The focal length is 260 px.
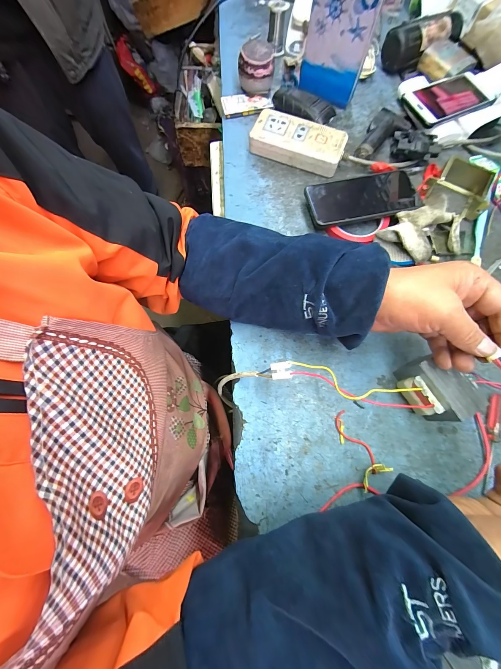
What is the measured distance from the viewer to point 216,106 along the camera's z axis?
585mm

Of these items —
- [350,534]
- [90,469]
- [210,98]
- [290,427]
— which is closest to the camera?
[90,469]

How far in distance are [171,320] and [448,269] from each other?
533 millimetres

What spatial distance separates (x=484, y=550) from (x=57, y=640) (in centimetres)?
28.5

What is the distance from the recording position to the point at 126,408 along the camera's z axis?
0.687 feet

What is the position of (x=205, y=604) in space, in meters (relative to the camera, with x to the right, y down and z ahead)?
(-0.036, 0.216, 0.207)

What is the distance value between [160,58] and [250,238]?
1875mm

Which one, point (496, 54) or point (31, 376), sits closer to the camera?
point (31, 376)

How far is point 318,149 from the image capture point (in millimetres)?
399

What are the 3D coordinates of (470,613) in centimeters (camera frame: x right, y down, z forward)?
(12.9, 16.3, 15.4)

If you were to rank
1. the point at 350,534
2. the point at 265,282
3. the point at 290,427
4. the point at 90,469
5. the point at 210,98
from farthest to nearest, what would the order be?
1. the point at 210,98
2. the point at 290,427
3. the point at 265,282
4. the point at 350,534
5. the point at 90,469

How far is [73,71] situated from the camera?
612 mm

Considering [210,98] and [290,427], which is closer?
[290,427]

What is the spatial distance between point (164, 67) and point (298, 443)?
207.4 cm

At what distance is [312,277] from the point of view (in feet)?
0.820

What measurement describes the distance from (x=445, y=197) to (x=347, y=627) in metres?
0.524

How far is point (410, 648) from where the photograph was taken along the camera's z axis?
0.541ft

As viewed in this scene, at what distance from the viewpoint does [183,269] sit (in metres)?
0.300

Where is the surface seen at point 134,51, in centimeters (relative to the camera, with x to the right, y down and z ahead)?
(-64.7, -158.1, 143.7)

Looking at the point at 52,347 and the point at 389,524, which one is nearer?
the point at 52,347

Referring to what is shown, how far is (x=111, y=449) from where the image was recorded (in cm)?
18.7

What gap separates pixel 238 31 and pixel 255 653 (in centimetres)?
93.3

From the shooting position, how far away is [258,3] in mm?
574
